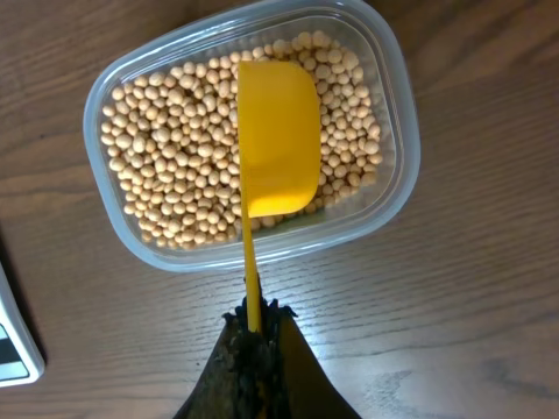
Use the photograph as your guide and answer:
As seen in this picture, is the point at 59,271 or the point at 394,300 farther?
the point at 59,271

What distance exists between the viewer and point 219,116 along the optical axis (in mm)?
197

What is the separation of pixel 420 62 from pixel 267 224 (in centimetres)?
13.5

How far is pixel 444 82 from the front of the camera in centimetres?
23.3

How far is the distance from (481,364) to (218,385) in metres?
0.259

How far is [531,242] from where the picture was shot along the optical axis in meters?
0.246

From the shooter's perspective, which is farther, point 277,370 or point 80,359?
point 80,359

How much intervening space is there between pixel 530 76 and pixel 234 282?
22.4 cm

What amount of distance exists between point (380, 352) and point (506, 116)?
17.2 centimetres

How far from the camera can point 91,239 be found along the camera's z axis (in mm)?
280

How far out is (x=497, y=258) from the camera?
0.820ft

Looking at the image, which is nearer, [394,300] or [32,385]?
[394,300]

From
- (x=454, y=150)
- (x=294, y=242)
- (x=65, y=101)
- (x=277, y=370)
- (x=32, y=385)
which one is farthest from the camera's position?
(x=32, y=385)

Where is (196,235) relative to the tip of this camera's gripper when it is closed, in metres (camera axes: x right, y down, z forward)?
(-0.036, -0.020, 0.105)

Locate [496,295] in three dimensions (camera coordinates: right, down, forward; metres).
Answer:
(0.139, 0.055, 0.255)

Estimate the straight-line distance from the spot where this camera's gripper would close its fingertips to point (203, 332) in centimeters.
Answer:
20.6

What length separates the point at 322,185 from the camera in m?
0.214

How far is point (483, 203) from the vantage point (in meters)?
0.244

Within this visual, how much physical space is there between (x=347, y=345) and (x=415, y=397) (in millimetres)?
60

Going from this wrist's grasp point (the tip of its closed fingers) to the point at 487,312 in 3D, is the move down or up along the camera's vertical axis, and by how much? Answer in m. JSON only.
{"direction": "down", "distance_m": 0.033}

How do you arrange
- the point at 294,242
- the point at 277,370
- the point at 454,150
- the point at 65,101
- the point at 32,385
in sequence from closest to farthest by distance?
the point at 277,370 < the point at 294,242 < the point at 454,150 < the point at 65,101 < the point at 32,385

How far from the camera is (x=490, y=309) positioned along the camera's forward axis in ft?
0.843

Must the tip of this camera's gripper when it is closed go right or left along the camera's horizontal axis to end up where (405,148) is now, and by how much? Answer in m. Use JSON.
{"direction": "right", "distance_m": 0.064}

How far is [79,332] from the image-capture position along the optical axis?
0.299m

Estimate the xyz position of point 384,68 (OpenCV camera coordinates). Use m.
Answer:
(0.045, -0.061, 0.167)

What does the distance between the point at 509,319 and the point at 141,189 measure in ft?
0.802

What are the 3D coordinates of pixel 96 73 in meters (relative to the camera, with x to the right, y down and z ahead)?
(-0.129, -0.095, 0.253)
